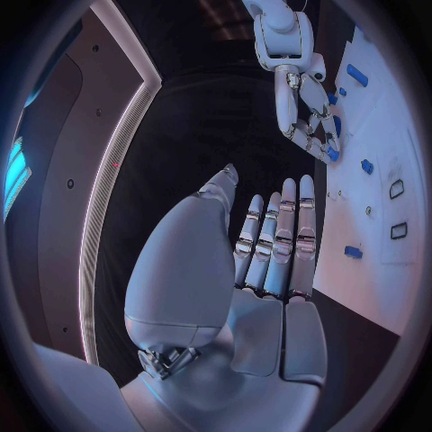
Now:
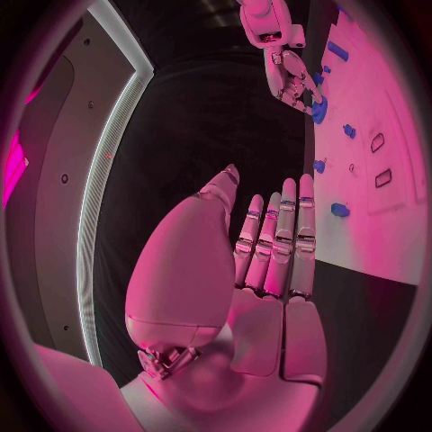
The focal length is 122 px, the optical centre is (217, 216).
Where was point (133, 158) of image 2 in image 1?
[139, 169]
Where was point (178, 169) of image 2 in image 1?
[184, 184]
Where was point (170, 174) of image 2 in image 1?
[176, 188]
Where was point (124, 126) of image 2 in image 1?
[131, 135]
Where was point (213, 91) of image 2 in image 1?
[220, 105]
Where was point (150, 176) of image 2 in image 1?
[156, 189]
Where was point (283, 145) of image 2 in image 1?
[290, 162]
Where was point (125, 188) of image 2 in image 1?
[130, 198]
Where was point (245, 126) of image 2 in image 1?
[252, 142]
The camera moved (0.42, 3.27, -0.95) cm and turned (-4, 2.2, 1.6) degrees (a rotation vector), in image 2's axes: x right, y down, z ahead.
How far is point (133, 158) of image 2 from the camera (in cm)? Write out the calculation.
In image 1: (139, 169)
Lens distortion: too large to triangulate
Depth ≈ 92.6 cm
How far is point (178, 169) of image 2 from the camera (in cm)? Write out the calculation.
In image 1: (184, 184)
Lens distortion: too large to triangulate
Depth ≈ 77.0 cm
